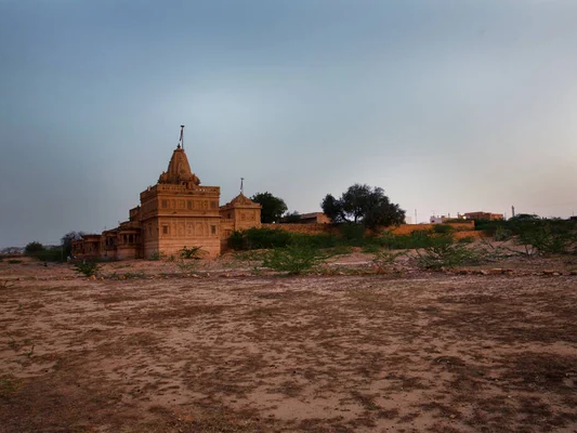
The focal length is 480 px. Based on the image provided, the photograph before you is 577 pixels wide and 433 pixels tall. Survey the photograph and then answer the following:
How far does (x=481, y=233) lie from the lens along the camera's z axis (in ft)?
161

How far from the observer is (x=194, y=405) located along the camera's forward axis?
3.64m

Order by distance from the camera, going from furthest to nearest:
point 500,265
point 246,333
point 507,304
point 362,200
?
1. point 362,200
2. point 500,265
3. point 507,304
4. point 246,333

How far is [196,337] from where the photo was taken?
6.13m

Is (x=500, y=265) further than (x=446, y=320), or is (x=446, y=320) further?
(x=500, y=265)

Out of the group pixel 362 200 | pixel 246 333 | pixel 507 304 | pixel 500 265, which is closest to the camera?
pixel 246 333

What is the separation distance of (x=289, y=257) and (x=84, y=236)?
31.5 meters

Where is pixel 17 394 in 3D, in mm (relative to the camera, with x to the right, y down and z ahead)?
(-2313, 1522, 4039)

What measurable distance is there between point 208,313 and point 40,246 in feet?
238

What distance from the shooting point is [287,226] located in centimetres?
4513

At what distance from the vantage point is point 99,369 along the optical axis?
15.5ft

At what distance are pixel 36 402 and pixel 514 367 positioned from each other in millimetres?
4072

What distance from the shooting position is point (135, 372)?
4578 mm

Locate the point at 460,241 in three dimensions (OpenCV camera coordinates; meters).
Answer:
(7.62, 1.13, 21.13)

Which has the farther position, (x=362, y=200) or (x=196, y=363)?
(x=362, y=200)

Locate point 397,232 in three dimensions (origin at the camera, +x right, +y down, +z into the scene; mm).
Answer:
(11478, 1656, 50059)

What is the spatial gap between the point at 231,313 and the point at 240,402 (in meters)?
4.34

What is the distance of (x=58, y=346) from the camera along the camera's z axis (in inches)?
230

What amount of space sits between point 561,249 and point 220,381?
18.1m

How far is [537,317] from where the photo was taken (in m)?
6.44

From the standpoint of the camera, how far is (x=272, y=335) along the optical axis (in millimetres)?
6115

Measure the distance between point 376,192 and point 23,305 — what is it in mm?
46568

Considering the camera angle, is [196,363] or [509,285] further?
[509,285]
